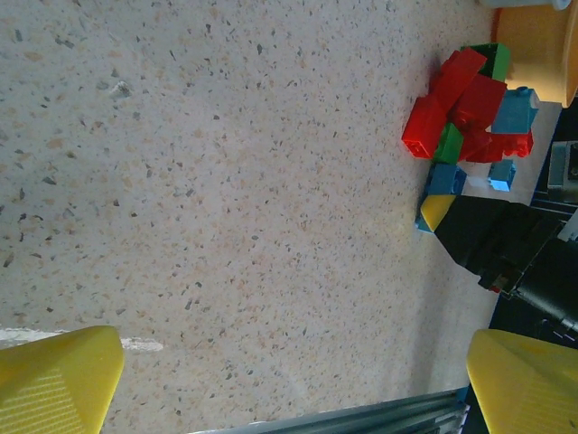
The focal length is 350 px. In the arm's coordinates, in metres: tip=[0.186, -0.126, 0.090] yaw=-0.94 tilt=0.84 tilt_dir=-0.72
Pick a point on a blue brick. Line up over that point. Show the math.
Blue brick: at (517, 113)
Where the gripper would land: (150, 257)
Offset right in the image ~ 0.333 m
Offset up in the image ~ 0.053 m
Image right, in the arm's axes = (cos(yaw), sin(yaw)) = (cos(-0.94), sin(-0.94)) = (0.590, -0.808)
Image up, in the arm's axes = (-sin(yaw), cos(yaw)) = (0.808, 0.590)
Move = offset right * image right + offset up * image up = 0.333 * (0.590, -0.808) + 0.053 * (0.808, 0.590) = (0.239, -0.238) m
New position = tip + move = (0.186, -0.126) + (0.239, -0.238) = (0.425, -0.364) m
Length of the move = sqrt(0.239**2 + (-0.238)**2) = 0.337 m
Lined up to begin with (within 0.02 m)? 0.337 >= 0.02, so no
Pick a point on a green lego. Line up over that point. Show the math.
Green lego: at (448, 149)
Where the gripper would land: (150, 257)
Offset right in the image ~ 0.266 m
Offset up in the image ~ 0.023 m
Image right, in the arm's axes = (cos(yaw), sin(yaw)) = (cos(-0.94), sin(-0.94)) = (0.590, -0.808)
Image up, in the arm's axes = (-sin(yaw), cos(yaw)) = (0.808, 0.590)
Move = offset right * image right + offset up * image up = 0.266 * (0.590, -0.808) + 0.023 * (0.808, 0.590) = (0.176, -0.201) m
New position = tip + move = (0.186, -0.126) + (0.176, -0.201) = (0.362, -0.327) m
Length of the move = sqrt(0.176**2 + (-0.201)**2) = 0.267 m
Lined up to begin with (within 0.02 m)? 0.267 >= 0.02, so no
